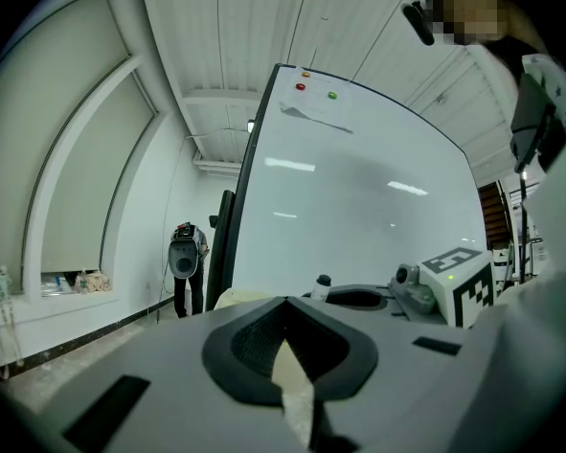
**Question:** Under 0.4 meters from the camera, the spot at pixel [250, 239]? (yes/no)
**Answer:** yes

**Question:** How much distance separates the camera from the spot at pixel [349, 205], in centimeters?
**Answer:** 22.2 centimeters

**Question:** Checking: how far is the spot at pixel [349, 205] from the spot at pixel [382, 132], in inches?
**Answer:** 9.0 inches

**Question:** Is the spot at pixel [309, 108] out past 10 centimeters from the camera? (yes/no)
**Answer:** yes

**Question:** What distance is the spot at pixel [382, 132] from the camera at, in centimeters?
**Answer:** 26.4 centimeters

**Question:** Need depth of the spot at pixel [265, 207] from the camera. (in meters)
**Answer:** 0.209 meters

